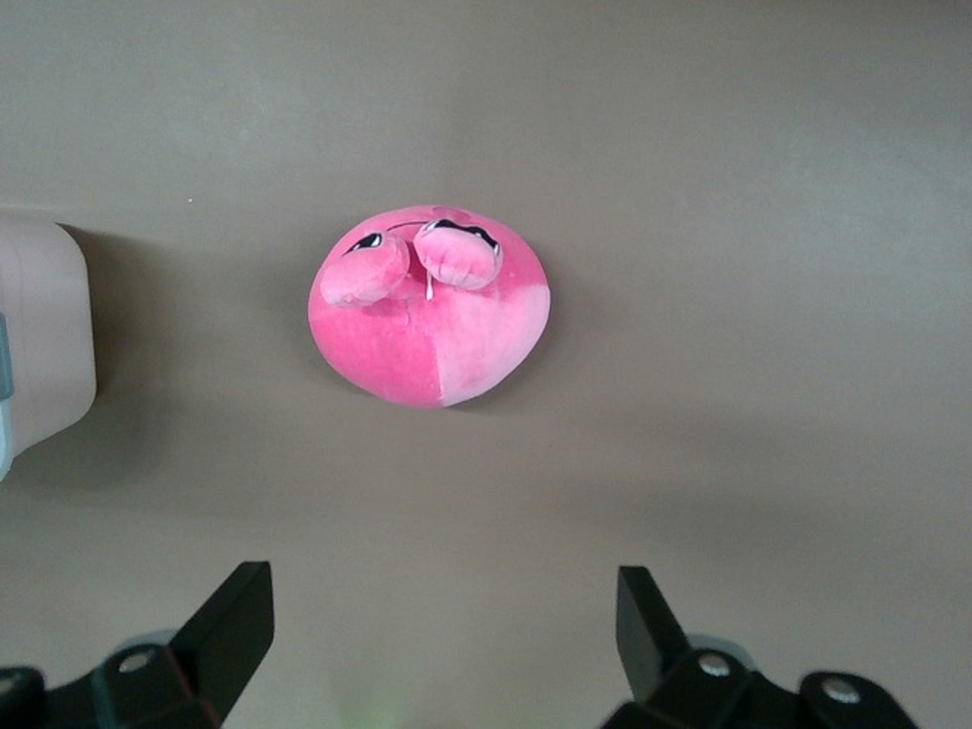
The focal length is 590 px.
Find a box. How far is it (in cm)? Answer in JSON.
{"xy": [37, 334], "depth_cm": 45.4}
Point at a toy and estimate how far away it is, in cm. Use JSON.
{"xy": [432, 312], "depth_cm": 39.5}
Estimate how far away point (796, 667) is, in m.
0.602
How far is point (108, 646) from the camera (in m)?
0.626
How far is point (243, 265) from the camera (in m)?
0.535
